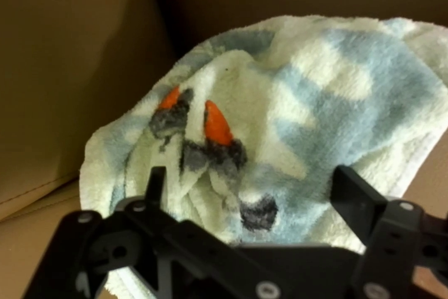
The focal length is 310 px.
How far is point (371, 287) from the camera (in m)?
0.070
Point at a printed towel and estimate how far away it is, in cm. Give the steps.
Pixel: (280, 123)
Edge pixels: (121, 116), (439, 139)
Size in pixels = √((439 − 121)² + (139 − 116)²) = 319 px
True size ≈ 16.7 cm
Distance = focal length × true size / size in pixels = 310 × 16.7 / 319 = 16.2 cm
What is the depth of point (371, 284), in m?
0.071
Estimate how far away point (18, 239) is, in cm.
23.7
